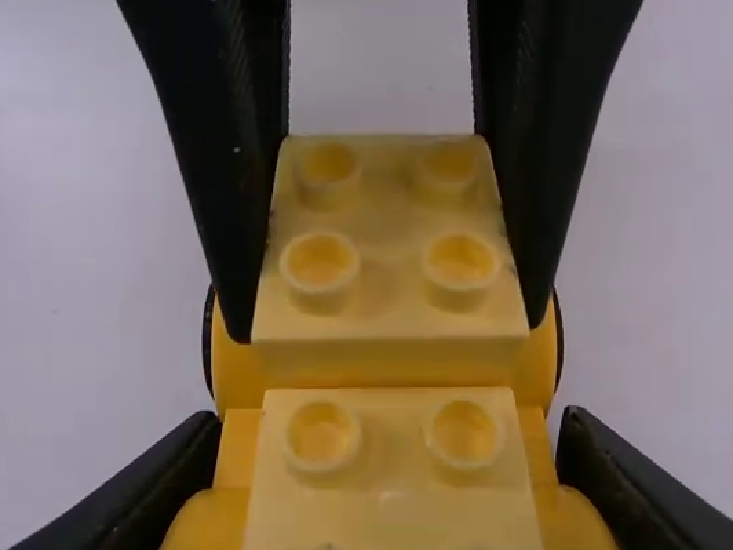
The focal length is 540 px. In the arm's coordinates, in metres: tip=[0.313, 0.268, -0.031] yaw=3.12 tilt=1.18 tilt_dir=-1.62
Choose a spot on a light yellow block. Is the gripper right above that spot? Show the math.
Light yellow block: pixel (380, 477)
Going straight down, the gripper lands at: (388, 440)
Offset right in the image ~ -0.003 m
Offset up in the image ~ -0.017 m
Image right, in the arm's axes = (cos(yaw), sin(yaw)) = (cos(3.12), sin(3.12)) = (-1.000, 0.022)
Image up, in the arm's axes = (-sin(yaw), cos(yaw)) = (-0.022, -1.000)
Move = offset right * image right + offset up * image up = -0.003 * (-1.000, 0.022) + (-0.017) * (-0.022, -1.000) = (0.003, 0.017) m
New position = tip + move = (0.313, 0.268) + (0.003, 0.017) = (0.316, 0.285) m
Distance to move = sqrt(0.003**2 + 0.017**2) = 0.017 m
Lined up (within 0.02 m)? 0.017 < 0.02, so yes
